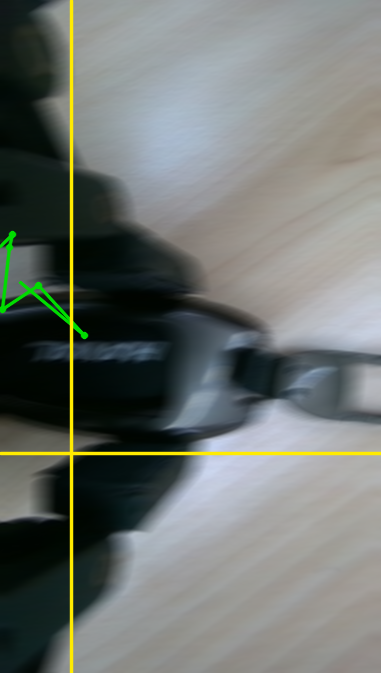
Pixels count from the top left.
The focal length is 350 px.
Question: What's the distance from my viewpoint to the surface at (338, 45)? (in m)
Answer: 0.116 m

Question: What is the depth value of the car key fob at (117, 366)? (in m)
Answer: 0.081 m

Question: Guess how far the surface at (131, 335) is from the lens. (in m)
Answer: 0.081 m

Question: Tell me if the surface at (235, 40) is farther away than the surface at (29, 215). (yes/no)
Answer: Yes

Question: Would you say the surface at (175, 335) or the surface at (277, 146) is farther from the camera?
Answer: The surface at (277, 146)

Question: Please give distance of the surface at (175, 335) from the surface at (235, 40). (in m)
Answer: 0.108 m

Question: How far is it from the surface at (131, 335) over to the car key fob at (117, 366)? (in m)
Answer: 0.008 m

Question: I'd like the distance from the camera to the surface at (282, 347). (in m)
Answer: 0.111 m

